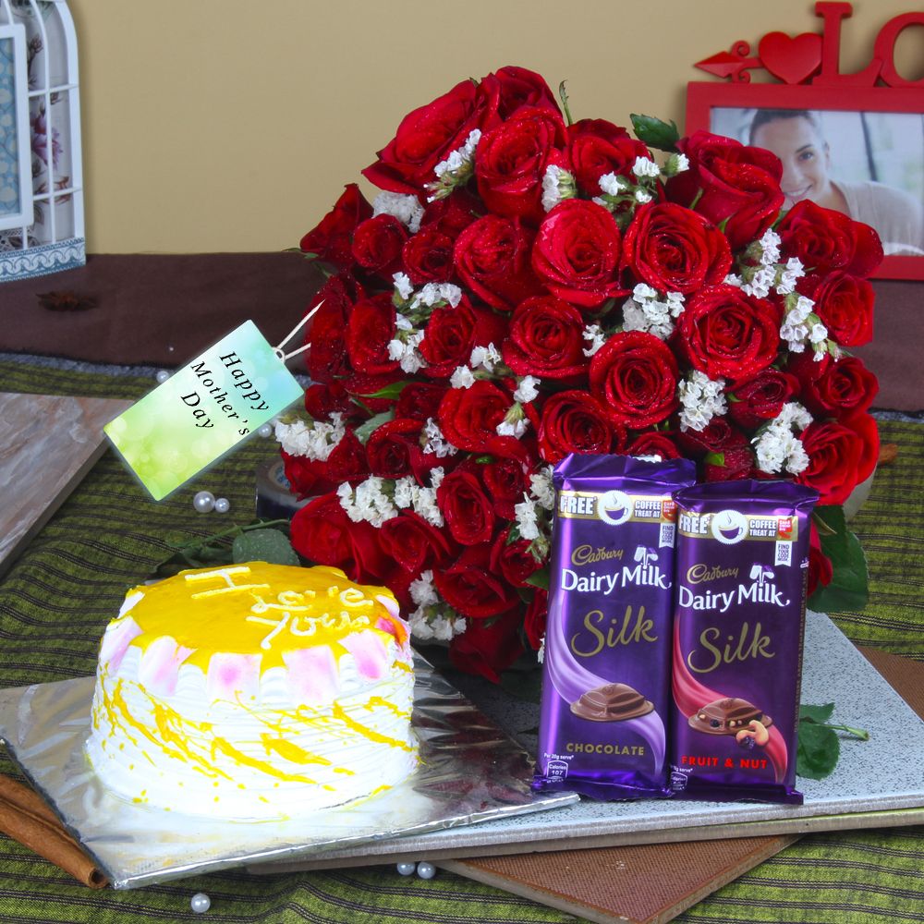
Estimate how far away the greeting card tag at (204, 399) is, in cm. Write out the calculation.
Endpoints: (130, 471), (291, 354)
Actual size ≈ 10.1 cm
Apparent size = √((291 - 130)² + (471 - 354)²) = 199 px
Focal length ≈ 2390 px
Distance = focal length · actual size / apparent size = 2390 · 10.1 / 199 = 121.3 cm
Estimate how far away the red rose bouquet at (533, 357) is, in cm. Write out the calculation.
Endpoints: (499, 68), (499, 673)
Actual size ≈ 29.8 cm
Apparent size = 673 - 68 = 605 px
Distance = focal length · actual size / apparent size = 2390 · 29.8 / 605 = 117.7 cm
